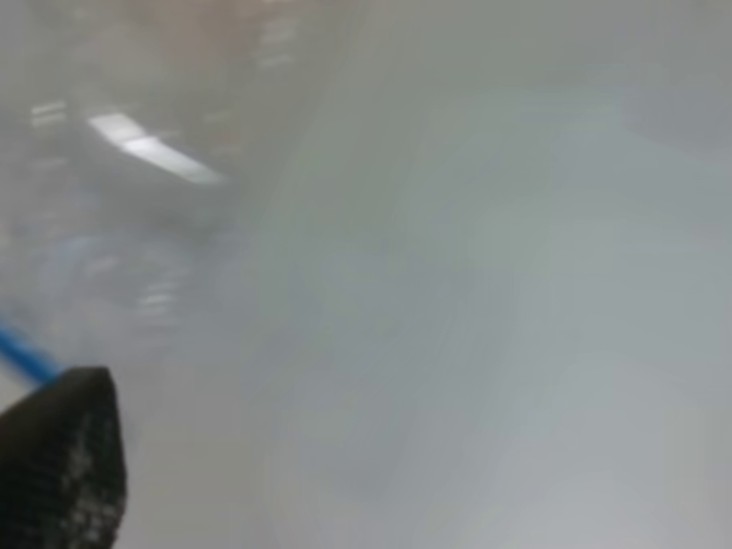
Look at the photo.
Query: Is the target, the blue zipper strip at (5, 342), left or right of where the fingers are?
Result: Going by the photo, left.
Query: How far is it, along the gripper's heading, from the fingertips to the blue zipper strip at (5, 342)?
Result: 165 mm.
